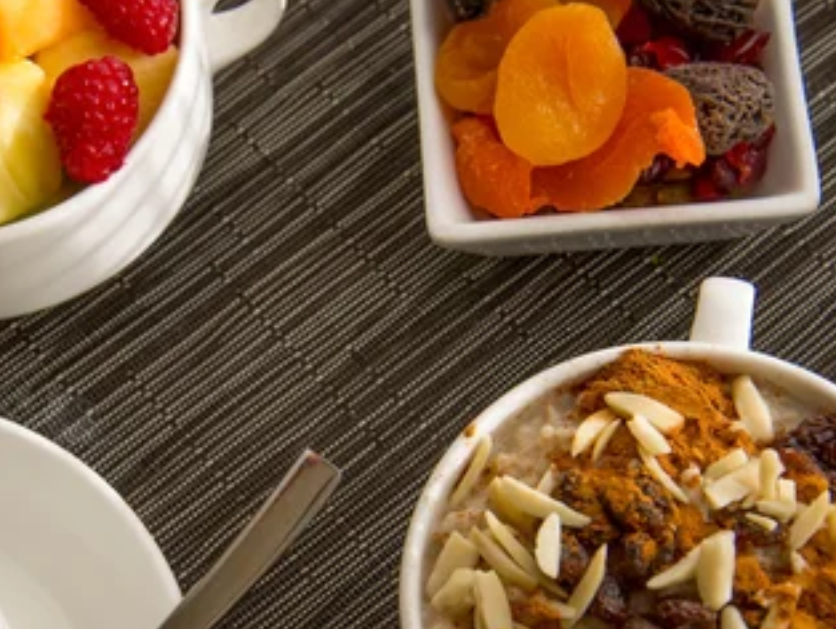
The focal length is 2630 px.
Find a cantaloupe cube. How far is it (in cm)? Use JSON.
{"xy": [9, 11], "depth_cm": 51.5}
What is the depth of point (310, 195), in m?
0.584
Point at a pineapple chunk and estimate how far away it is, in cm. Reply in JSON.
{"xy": [9, 145], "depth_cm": 51.4}
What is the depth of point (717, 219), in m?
0.545
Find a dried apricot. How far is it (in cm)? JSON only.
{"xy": [629, 147], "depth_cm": 54.5}
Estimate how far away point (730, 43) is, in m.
0.566
